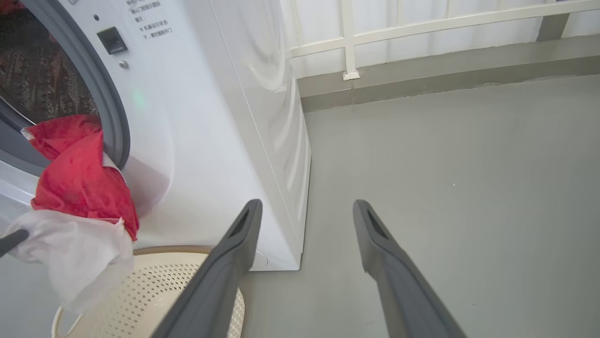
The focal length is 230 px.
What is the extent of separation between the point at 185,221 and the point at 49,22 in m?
0.297

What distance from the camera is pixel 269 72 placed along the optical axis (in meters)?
0.405

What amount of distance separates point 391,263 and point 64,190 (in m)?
0.432

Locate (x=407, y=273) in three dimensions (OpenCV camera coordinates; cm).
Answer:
(3.4, 2.7, 7.2)

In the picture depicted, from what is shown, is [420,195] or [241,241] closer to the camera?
[241,241]

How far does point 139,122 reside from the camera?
0.290 m

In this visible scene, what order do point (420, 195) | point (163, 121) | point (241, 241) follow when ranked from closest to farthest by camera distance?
point (241, 241)
point (163, 121)
point (420, 195)

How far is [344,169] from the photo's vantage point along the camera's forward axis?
73.7 centimetres

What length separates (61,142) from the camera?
0.393 metres

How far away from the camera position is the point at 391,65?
1.093 m

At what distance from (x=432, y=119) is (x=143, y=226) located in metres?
0.939

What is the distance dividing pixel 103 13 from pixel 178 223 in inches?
11.94

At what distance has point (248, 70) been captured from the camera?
308mm

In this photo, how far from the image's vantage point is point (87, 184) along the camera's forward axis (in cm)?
31.0

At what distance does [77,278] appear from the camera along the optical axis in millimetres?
235

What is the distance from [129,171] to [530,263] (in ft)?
2.397

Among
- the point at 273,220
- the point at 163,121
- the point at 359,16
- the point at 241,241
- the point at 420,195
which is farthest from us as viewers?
the point at 359,16

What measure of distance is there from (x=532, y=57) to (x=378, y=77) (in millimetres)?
605

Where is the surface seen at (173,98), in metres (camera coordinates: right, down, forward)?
(-0.135, -0.096, 0.245)

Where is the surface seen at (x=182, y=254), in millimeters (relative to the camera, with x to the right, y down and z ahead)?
(-233, 131, 459)

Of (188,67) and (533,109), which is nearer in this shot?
(188,67)

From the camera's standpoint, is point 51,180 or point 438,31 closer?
point 51,180

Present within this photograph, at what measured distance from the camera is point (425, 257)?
47.8 cm
